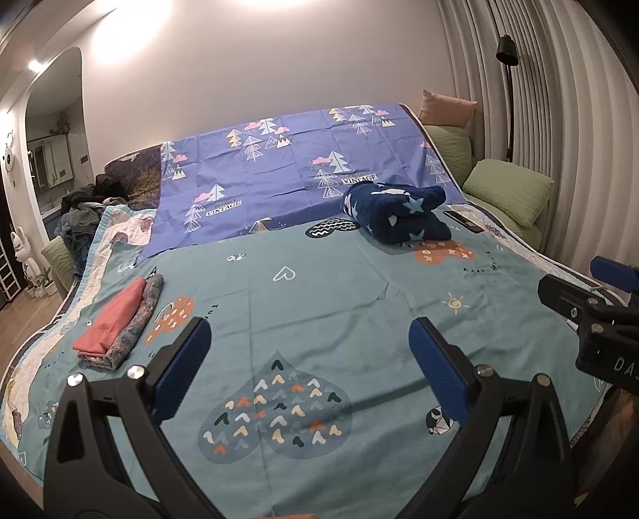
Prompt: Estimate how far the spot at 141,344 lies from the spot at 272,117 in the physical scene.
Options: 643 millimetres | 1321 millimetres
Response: 1321 millimetres

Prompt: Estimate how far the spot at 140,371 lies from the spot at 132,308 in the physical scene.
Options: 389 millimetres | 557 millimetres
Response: 557 millimetres

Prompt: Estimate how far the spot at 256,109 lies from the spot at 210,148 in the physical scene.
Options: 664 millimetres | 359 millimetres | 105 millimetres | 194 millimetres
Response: 359 millimetres

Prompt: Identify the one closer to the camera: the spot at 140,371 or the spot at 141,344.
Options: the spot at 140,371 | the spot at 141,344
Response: the spot at 140,371

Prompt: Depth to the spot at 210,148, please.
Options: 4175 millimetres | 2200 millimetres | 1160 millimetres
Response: 1160 millimetres

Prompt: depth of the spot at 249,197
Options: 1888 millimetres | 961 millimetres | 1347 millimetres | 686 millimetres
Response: 961 millimetres

